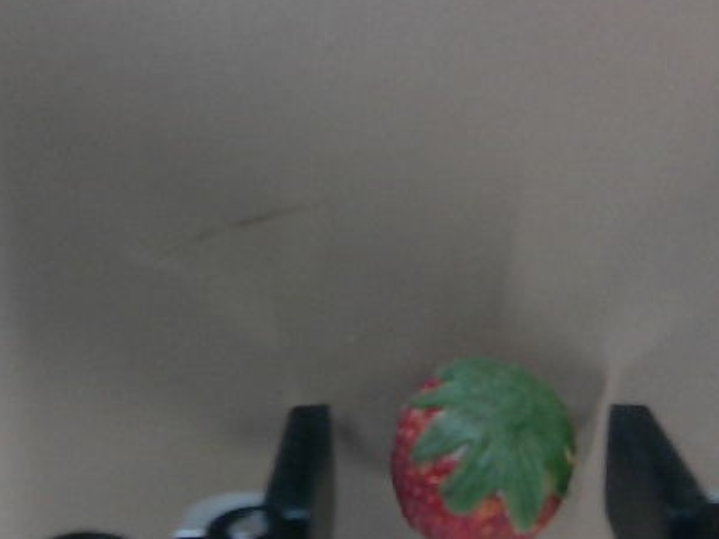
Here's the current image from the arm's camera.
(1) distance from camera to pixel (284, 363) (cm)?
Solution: 15.6 cm
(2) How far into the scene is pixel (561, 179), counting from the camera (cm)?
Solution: 13.8 cm
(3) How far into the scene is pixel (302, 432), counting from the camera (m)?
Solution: 0.143 m
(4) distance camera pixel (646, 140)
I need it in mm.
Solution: 134 mm
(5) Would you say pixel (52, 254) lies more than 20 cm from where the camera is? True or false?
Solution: false
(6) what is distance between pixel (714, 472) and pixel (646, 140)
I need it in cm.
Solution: 6.7 cm
